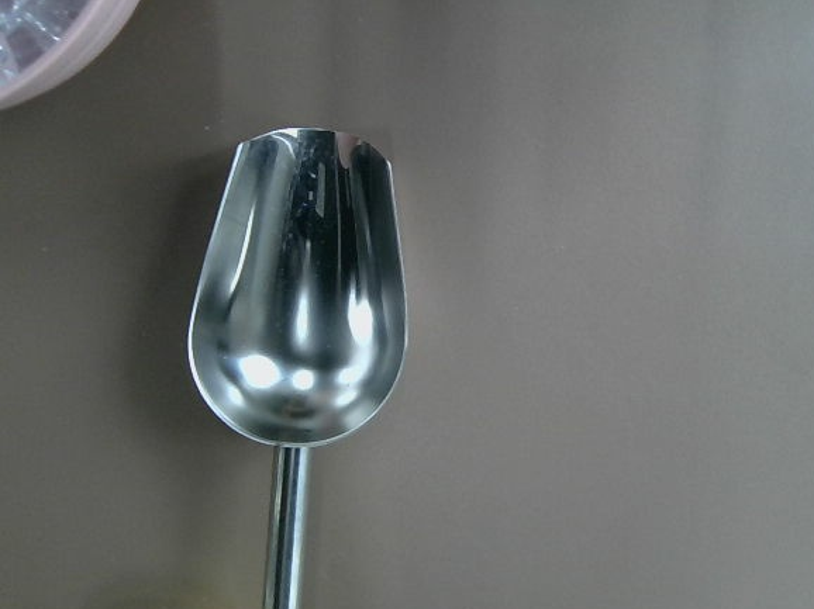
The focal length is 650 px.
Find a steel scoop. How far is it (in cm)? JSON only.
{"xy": [299, 317], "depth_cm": 30.4}
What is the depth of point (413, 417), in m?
0.354
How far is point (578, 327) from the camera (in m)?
0.352
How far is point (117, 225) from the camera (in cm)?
32.0
